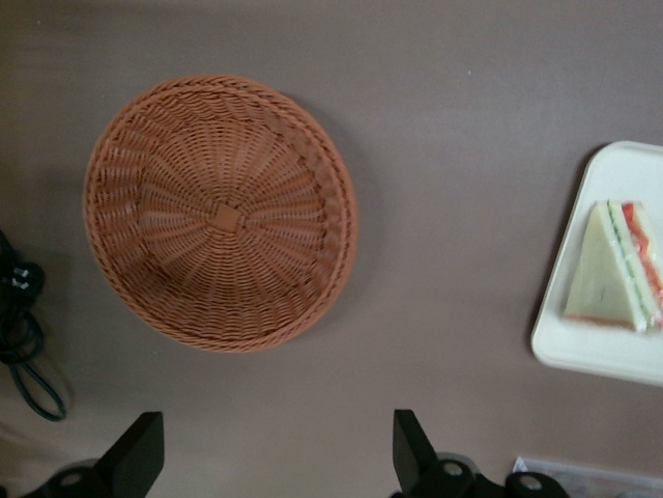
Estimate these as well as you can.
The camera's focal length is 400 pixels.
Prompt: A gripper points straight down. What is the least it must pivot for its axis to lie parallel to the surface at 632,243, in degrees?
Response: 44 deg.

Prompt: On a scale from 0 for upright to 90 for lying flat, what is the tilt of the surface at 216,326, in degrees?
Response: 31 deg.

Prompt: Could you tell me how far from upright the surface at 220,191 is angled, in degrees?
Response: 85 deg.

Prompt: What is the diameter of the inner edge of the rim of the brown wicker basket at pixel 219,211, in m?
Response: 0.27m.

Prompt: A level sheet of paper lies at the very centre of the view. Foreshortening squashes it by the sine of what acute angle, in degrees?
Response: 75 deg.

